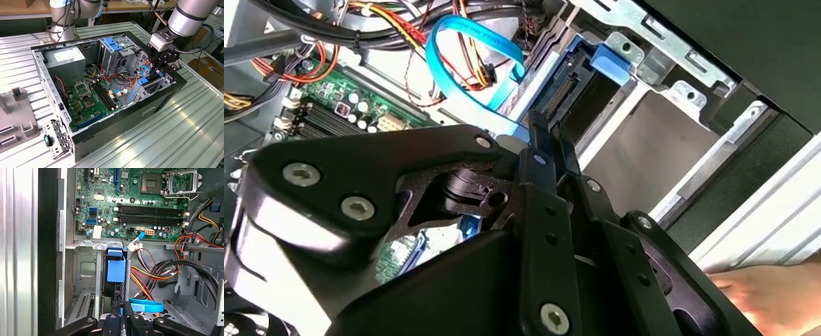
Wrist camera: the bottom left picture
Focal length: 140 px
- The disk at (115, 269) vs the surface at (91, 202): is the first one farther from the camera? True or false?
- False
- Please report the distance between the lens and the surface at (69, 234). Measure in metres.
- Estimated at 0.262 m.
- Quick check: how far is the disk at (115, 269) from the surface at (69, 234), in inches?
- About 5.5 in.
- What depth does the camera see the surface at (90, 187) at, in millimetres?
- The surface at (90, 187) sits about 290 mm away.
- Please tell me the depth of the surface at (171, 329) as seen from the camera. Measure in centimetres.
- I'd say 9.5 cm.
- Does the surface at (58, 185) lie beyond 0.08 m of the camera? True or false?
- True
